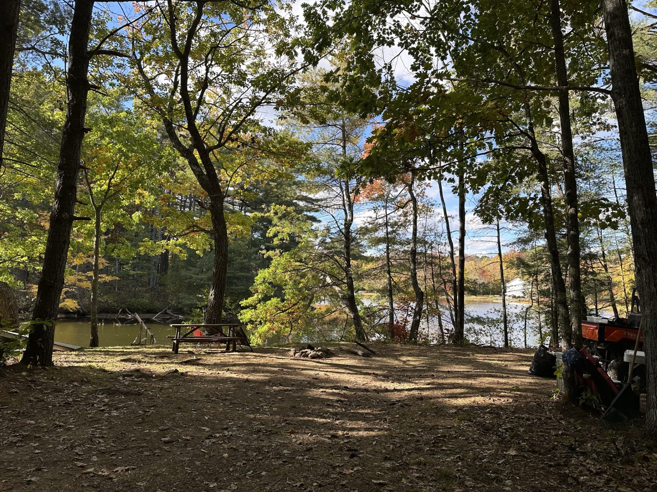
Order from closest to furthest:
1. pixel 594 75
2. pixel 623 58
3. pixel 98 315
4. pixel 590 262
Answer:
pixel 623 58 < pixel 594 75 < pixel 590 262 < pixel 98 315

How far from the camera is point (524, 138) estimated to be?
24.7 ft

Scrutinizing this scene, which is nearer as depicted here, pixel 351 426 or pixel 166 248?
pixel 351 426

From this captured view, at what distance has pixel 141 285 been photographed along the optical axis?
30.2 m

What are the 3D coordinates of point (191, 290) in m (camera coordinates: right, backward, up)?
(-10.57, -27.50, -3.45)

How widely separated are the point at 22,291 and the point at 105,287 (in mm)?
5348

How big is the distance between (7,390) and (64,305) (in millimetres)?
21326

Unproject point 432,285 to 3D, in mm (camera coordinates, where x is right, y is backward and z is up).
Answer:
(5500, -18781, -2104)

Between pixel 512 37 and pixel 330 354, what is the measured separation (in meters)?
7.29

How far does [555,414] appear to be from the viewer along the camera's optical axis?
13.2 ft

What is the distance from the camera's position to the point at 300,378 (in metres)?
6.16

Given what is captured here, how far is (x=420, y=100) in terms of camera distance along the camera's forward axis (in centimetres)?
428

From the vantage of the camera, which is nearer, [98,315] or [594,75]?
[594,75]

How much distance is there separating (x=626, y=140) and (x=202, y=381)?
20.2 ft

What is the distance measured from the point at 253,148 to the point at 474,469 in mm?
9084

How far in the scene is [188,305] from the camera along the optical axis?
26391 mm

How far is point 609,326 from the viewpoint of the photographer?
496cm

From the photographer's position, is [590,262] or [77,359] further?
[590,262]

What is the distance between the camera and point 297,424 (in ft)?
13.1

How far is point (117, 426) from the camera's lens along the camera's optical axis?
11.9 ft

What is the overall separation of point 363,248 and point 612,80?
12.5m

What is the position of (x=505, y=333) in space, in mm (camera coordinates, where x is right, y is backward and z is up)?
(7355, -14805, -3638)

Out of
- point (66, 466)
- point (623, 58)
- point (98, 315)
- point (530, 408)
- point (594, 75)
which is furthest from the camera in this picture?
point (98, 315)
